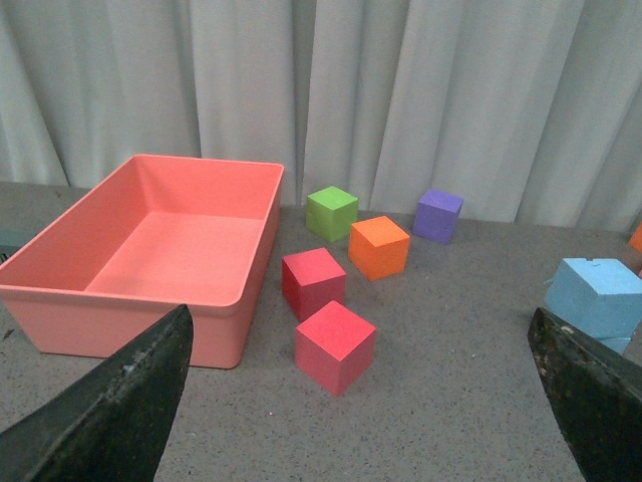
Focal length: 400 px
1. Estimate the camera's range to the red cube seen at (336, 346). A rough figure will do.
38 centimeters
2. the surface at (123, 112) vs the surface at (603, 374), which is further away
The surface at (123, 112)
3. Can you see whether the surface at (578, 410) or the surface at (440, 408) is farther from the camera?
The surface at (440, 408)
